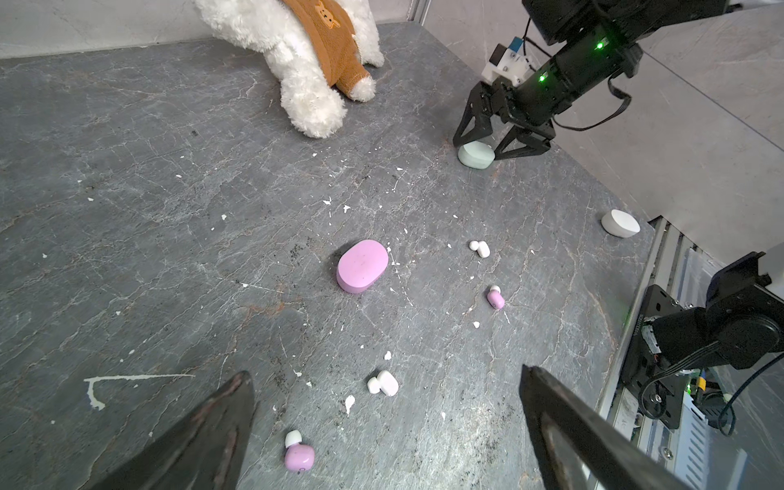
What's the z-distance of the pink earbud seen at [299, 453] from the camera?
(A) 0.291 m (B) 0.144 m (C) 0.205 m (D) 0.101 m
(C) 0.205 m

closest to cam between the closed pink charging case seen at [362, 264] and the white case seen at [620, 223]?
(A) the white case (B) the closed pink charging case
(B) the closed pink charging case

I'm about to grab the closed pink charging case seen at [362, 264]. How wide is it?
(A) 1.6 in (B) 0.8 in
(A) 1.6 in

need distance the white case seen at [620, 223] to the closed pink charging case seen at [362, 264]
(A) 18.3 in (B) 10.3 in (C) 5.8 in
(A) 18.3 in

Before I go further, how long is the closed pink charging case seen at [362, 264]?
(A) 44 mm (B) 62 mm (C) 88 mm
(B) 62 mm

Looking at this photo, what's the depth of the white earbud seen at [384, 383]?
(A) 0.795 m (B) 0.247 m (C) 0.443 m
(B) 0.247 m

